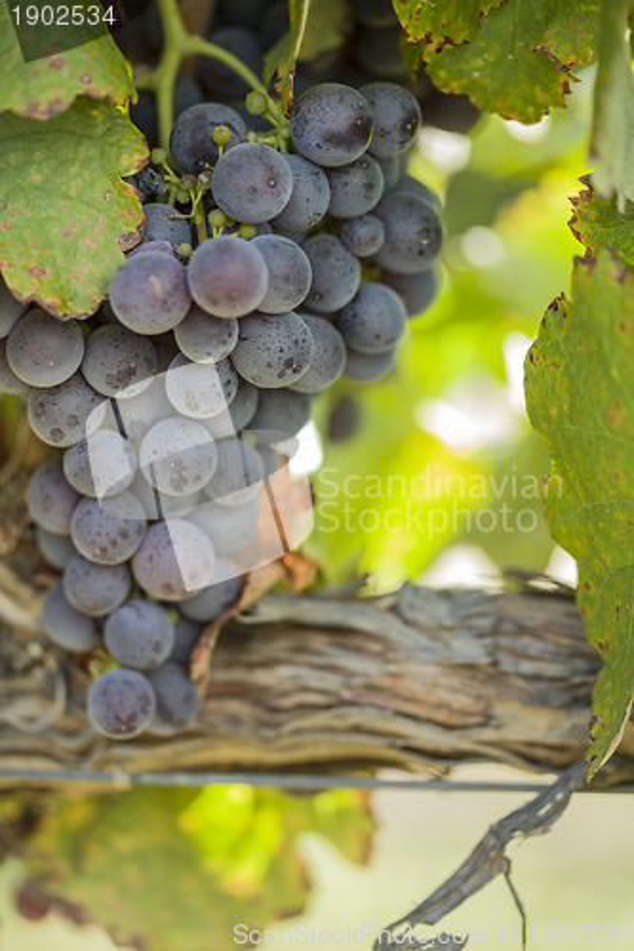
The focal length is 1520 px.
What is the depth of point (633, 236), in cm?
25.4
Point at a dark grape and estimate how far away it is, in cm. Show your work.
Position in the image: (332, 124)
Endpoints: (330, 82), (334, 166)
Size in the image = √((334 - 330)² + (166 - 82)²) = 84 px
True size ≈ 1.4 cm
Depth = focal length × true size / size in the image = 1520 × 1.4 / 84 = 25.3 cm
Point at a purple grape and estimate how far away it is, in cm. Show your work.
Position in the image: (120, 704)
Endpoints: (117, 738), (122, 668)
Size in the image = √((122 - 117)² + (738 - 668)²) = 70 px
True size ≈ 1.2 cm
Depth = focal length × true size / size in the image = 1520 × 1.2 / 70 = 26.1 cm
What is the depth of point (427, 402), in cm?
39.3
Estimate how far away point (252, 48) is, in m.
0.284
